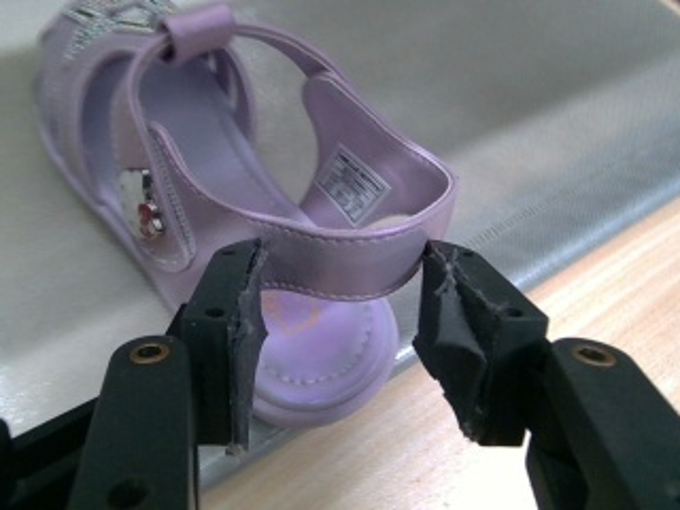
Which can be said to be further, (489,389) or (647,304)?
(647,304)

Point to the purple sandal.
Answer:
(256, 202)

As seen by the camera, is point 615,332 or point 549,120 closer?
point 615,332

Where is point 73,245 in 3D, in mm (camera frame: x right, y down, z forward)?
(-92, -3, 152)

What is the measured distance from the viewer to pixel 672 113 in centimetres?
22.6

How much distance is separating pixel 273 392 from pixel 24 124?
0.155 meters

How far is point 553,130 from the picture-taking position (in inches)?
8.26

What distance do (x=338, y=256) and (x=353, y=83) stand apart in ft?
0.445

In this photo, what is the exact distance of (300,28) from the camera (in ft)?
0.710

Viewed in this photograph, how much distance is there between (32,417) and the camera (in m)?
0.126

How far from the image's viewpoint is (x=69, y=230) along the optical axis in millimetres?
154

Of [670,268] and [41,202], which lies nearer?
[41,202]

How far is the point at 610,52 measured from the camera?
240 mm

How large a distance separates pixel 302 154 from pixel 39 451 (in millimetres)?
142

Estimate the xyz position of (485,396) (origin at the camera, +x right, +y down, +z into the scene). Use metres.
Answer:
(0.024, 0.024, 0.080)

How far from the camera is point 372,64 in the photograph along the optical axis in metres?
0.213

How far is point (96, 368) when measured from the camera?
13.5cm
